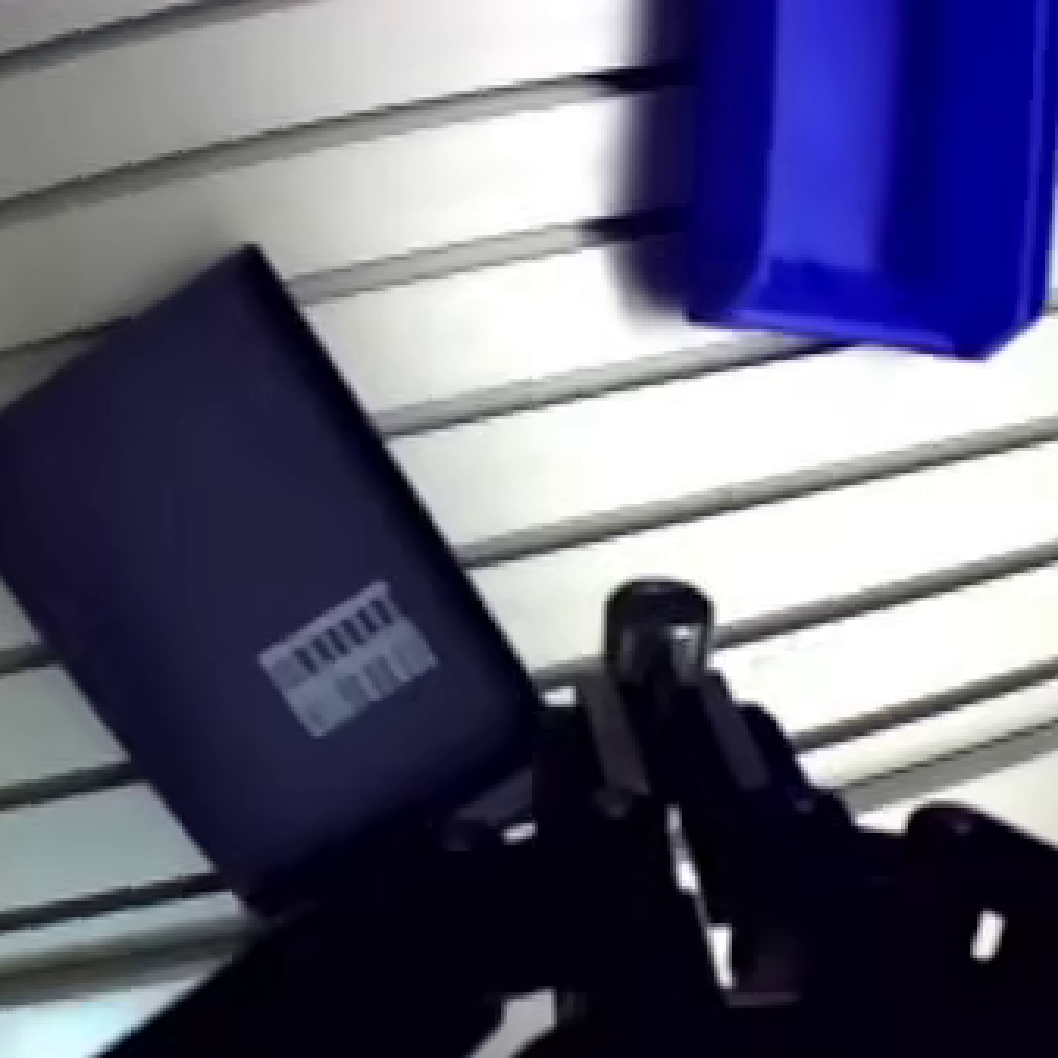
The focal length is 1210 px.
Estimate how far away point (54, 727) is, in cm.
40.9
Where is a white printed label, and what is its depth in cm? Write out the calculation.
Location: (355, 655)
Edges: (287, 699), (408, 622)
Size in the image = √((408 − 287)² + (699 − 622)²) = 143 px
True size ≈ 4.9 cm
Distance from the camera = focal length × true size / size in the image = 1210 × 4.9 / 143 = 41.5 cm
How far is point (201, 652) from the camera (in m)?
0.403
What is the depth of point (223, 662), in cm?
40.5
